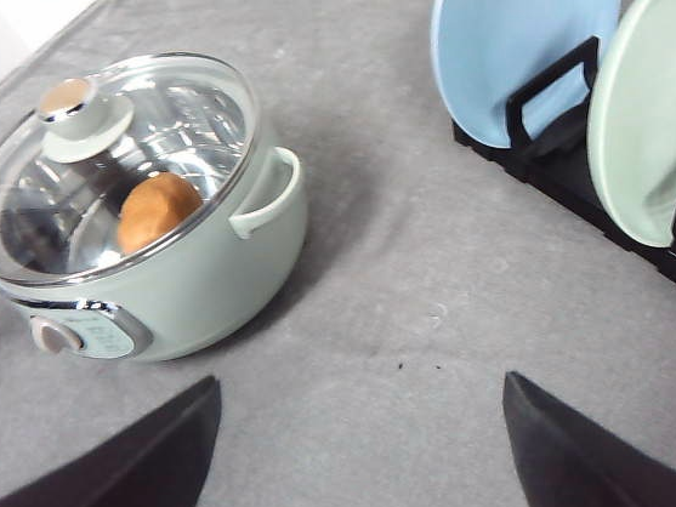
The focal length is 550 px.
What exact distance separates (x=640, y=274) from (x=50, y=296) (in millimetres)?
426

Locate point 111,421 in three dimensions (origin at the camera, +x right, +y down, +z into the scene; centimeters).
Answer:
(-18.4, 13.6, 45.4)

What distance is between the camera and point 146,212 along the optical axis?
1.439 ft

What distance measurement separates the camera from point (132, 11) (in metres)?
0.889

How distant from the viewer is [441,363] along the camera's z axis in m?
0.407

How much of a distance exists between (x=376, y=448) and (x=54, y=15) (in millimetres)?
908

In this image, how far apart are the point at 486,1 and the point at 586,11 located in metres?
0.114

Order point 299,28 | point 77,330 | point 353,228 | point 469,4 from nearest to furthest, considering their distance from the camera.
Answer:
point 77,330 → point 469,4 → point 353,228 → point 299,28

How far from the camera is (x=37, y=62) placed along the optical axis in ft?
2.843

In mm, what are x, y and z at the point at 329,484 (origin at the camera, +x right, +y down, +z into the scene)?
(-6, 158, 376)

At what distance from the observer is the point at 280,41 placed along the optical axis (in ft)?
2.399

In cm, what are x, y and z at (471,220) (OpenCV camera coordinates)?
(11.8, -3.0, 48.2)

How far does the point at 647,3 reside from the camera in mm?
311

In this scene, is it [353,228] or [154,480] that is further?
[353,228]

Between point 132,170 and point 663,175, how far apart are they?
46.2cm

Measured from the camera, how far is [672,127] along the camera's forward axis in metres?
0.390

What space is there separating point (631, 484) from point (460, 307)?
0.359 meters

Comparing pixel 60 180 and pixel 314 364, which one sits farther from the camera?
pixel 60 180

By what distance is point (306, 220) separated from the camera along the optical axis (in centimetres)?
48.9

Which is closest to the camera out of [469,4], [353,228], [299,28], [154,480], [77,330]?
[154,480]

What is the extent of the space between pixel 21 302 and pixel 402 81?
434 millimetres

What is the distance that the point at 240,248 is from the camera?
402mm

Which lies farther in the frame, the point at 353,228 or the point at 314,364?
the point at 353,228
